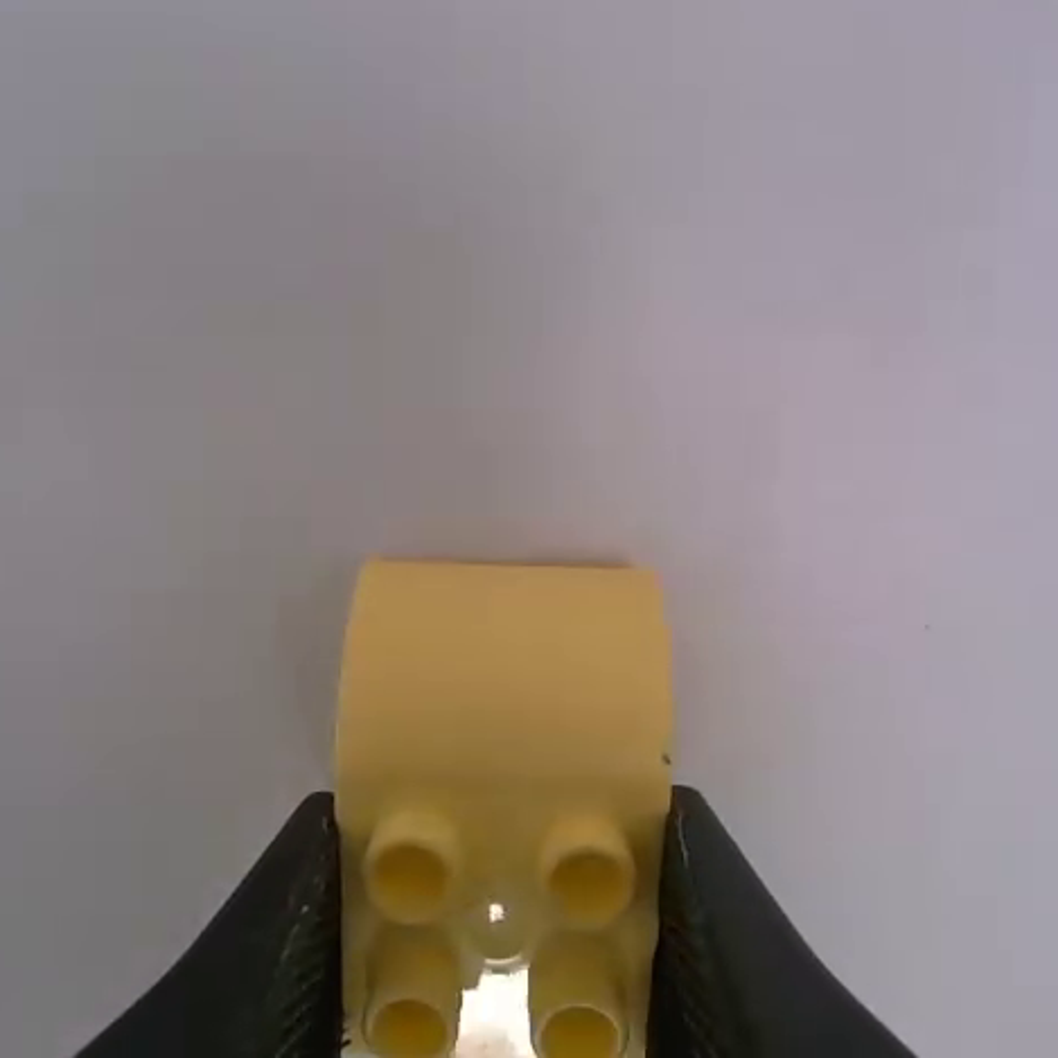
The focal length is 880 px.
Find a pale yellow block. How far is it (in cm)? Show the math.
Location: (504, 732)
Opposite edges: (504, 567), (504, 966)
Size in the image = 966 - 567 = 399 px
Actual size ~ 4.0 cm
Distance from the camera = focal length * actual size / size in the image = 880 * 4.0 / 399 = 8.8 cm
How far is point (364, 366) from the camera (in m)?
0.097
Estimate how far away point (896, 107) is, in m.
0.093
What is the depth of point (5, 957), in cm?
10.9
